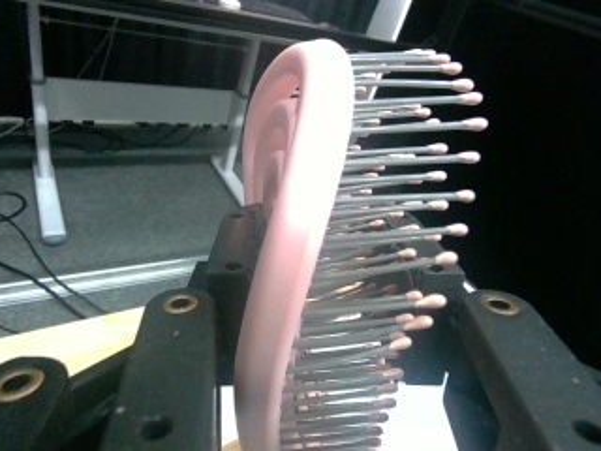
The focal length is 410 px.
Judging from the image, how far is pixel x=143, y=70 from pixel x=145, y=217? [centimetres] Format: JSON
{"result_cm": 61.3}
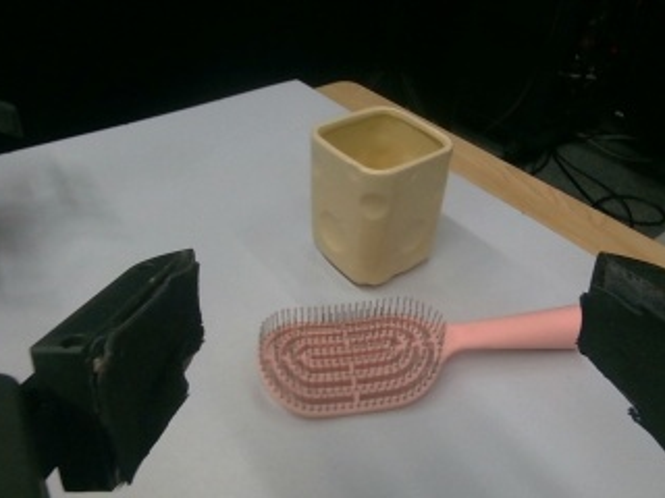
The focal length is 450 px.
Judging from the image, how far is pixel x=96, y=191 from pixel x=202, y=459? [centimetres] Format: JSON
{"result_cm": 30.4}
